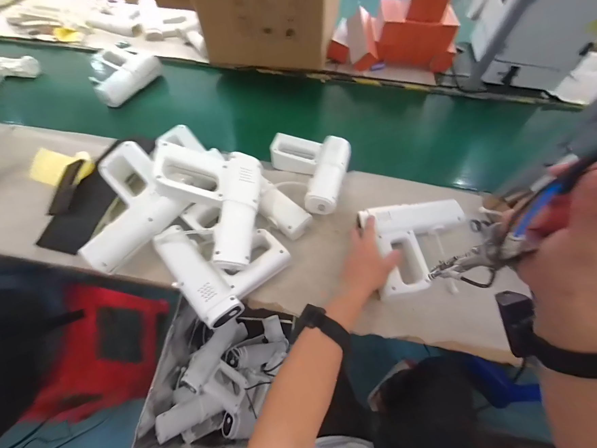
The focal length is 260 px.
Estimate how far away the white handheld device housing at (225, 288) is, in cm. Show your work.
Edge pixels: (175, 225), (238, 315)
Real span: about 21.2 cm
Span in pixels = sqrt((238 - 175)^2 + (315 - 225)^2) = 110 px
Distance = focal length * real span / span in pixels = 260 * 21.2 / 110 = 50.1 cm
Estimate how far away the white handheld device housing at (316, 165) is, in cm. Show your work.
Edge pixels: (269, 152), (351, 152)
Real span: about 18.6 cm
Span in pixels = 351 - 269 = 82 px
Distance = focal length * real span / span in pixels = 260 * 18.6 / 82 = 59.0 cm
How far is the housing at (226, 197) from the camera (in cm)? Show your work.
Edge pixels: (232, 152), (232, 271)
Real span: about 21.6 cm
Span in pixels = 271 - 152 = 119 px
Distance = focal length * real span / span in pixels = 260 * 21.6 / 119 = 47.2 cm
